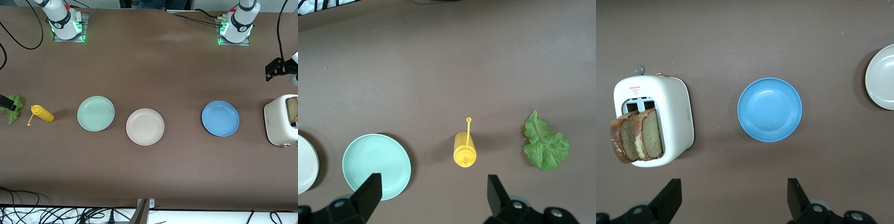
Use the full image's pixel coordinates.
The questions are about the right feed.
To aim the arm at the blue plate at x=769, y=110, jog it 3.2 inches right and 1.5 inches up.
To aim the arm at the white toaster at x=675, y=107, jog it 6.7 inches left and 2.1 inches up.
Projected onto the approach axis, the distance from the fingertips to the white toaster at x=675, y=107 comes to 11.9 inches.
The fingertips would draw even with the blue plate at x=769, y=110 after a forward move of 16.2 inches.
